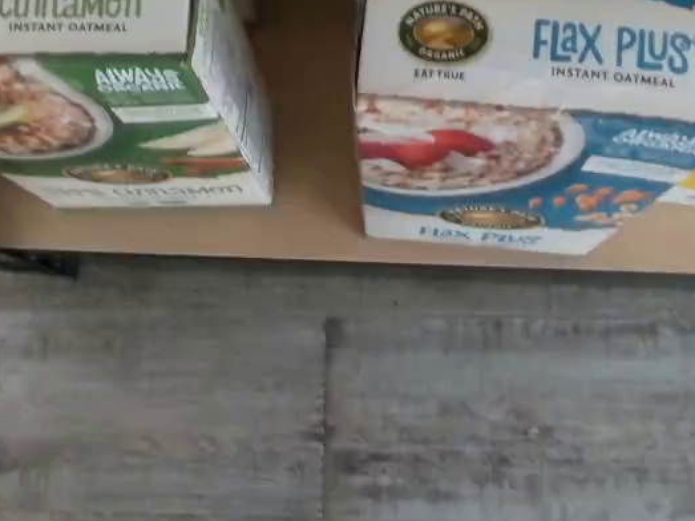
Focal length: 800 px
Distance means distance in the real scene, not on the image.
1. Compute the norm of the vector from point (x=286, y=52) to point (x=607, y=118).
Looks like 26.4 cm.
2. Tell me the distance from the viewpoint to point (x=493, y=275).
That's 53.5 cm.
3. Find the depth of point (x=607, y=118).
Maybe 25.9 cm.
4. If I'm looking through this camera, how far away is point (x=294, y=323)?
Its depth is about 53.9 cm.
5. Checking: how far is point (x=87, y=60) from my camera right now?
That's 27.1 cm.
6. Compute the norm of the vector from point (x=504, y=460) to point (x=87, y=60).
About 36.9 cm.
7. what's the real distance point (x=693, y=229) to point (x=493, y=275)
approx 12.9 cm
